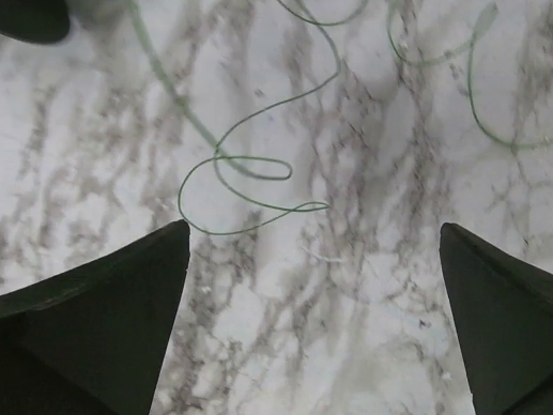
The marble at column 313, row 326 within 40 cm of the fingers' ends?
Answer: Yes
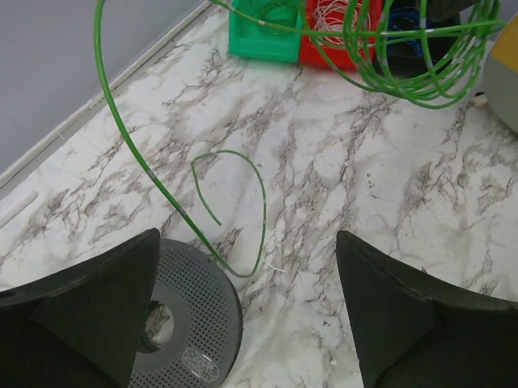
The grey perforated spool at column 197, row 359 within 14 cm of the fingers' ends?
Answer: No
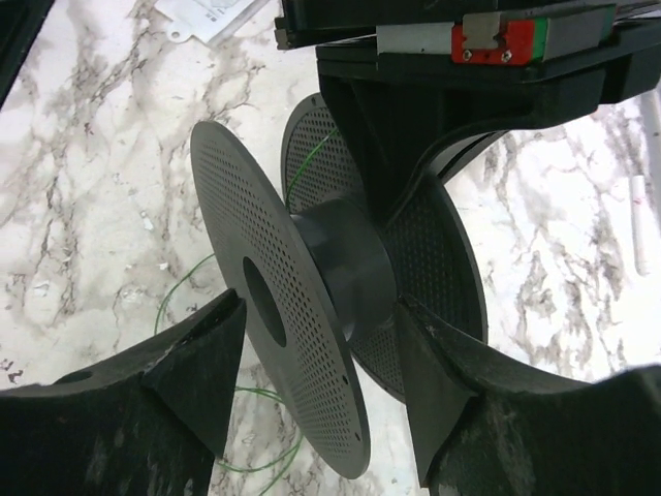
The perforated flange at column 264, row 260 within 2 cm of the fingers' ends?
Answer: No
